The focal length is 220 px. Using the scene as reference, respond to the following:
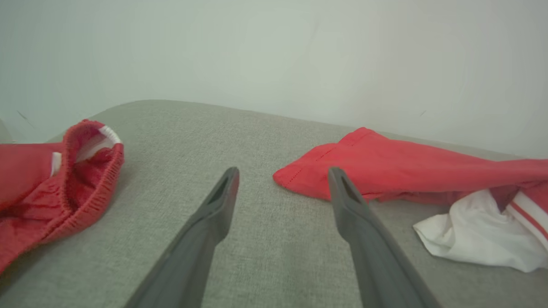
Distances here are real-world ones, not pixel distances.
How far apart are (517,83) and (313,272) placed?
59.8cm

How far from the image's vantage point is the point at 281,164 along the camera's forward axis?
0.251 meters

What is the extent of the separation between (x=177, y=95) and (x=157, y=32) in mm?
132

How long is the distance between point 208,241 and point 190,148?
20.8 cm

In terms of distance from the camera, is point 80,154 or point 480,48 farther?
point 480,48

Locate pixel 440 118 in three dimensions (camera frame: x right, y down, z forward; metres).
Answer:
(0.381, -0.082, 0.486)

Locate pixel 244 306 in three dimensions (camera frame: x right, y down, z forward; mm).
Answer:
(-18, 97, 132)

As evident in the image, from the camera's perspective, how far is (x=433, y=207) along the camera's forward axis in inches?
8.28

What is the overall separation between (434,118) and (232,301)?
55.7 cm

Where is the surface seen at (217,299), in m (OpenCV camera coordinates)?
(-0.036, 0.094, 0.135)

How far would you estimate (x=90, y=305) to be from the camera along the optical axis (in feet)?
0.417

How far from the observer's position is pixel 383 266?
61 mm

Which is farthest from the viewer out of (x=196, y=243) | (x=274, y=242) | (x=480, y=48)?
(x=480, y=48)

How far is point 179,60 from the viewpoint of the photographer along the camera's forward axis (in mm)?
498

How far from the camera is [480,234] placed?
16.9 cm

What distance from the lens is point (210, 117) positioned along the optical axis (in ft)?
1.137

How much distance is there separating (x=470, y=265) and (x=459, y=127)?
0.452 metres

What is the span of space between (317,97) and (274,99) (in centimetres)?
9.9

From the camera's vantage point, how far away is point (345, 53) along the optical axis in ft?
1.479

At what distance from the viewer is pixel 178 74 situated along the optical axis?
0.515 m

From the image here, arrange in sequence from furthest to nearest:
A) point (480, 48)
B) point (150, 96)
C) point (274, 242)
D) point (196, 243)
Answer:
point (150, 96) > point (480, 48) > point (274, 242) > point (196, 243)

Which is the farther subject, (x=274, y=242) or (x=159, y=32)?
(x=159, y=32)

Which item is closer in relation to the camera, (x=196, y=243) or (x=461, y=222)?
(x=196, y=243)
